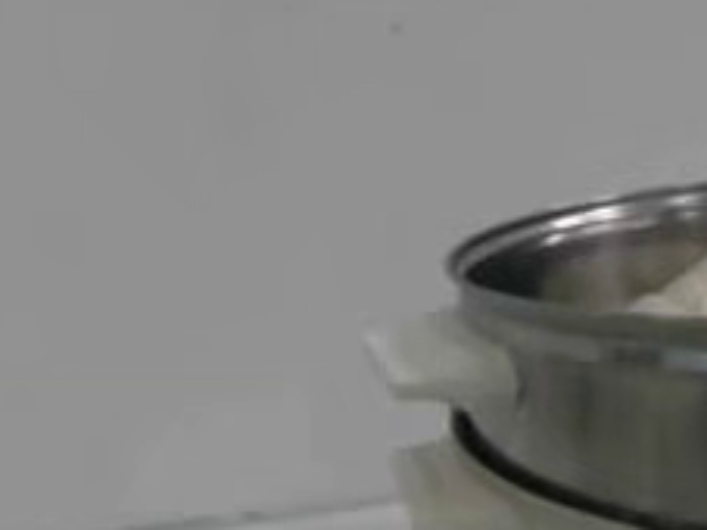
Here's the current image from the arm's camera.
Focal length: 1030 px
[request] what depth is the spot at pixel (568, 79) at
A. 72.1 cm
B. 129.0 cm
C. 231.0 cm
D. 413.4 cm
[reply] A
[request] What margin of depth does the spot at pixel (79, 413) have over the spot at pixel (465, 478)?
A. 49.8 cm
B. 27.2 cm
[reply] B
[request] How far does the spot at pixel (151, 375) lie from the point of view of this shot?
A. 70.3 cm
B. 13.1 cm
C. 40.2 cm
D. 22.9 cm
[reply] A
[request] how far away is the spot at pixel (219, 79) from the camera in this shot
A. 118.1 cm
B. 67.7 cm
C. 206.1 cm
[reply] B
